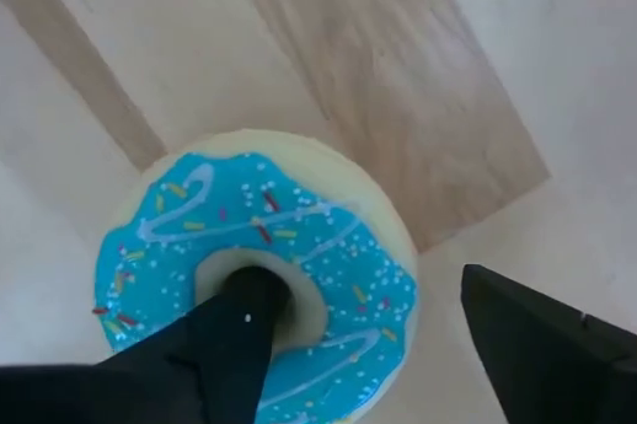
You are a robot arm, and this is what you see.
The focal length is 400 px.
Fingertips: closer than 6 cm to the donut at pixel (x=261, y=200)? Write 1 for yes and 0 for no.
1
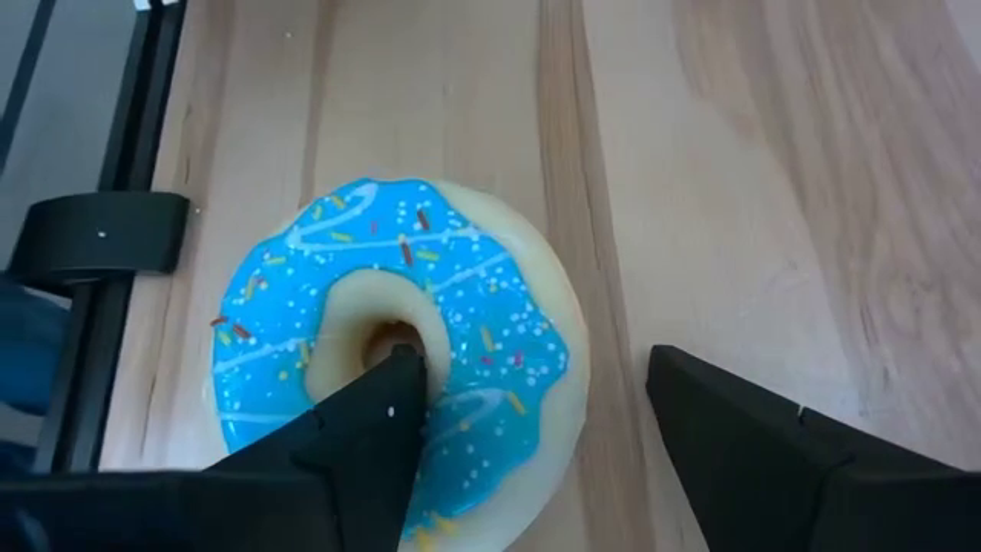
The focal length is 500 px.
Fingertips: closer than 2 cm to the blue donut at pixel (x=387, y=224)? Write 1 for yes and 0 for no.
0
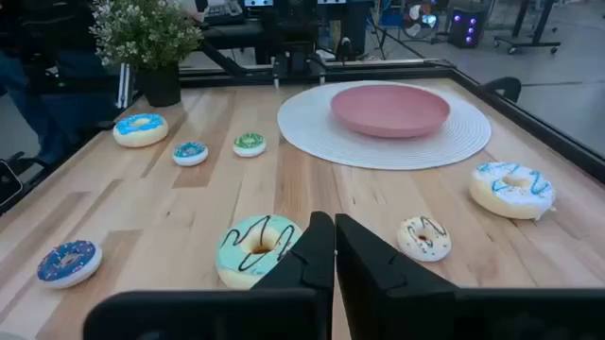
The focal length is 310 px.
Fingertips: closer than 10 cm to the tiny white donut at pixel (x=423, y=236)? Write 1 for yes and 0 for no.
0
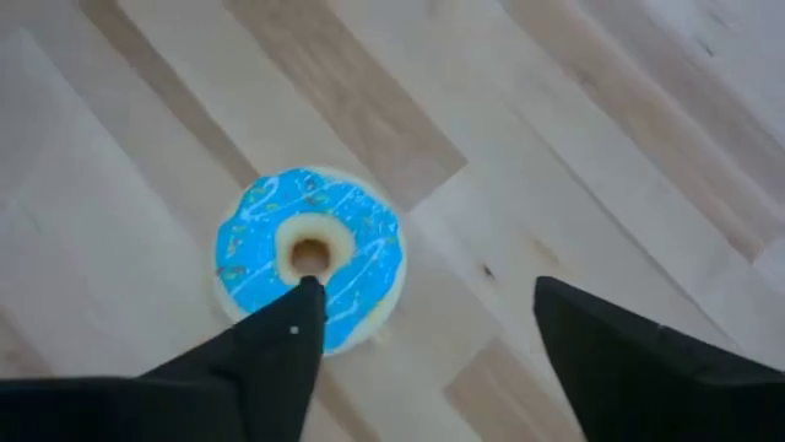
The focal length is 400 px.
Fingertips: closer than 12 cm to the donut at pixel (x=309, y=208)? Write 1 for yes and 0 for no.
1
